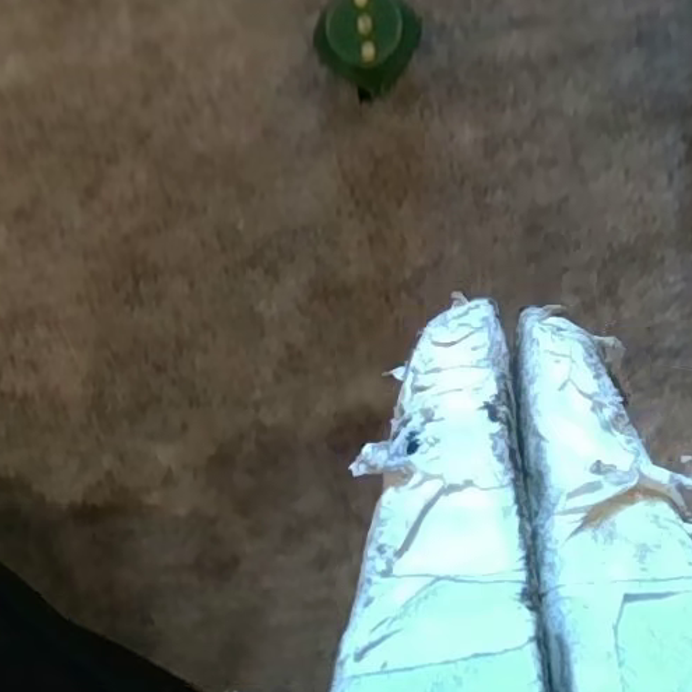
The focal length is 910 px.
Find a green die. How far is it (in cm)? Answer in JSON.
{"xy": [366, 28], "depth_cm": 52.1}
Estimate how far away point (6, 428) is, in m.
0.60
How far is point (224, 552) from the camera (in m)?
0.60
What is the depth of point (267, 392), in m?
0.59
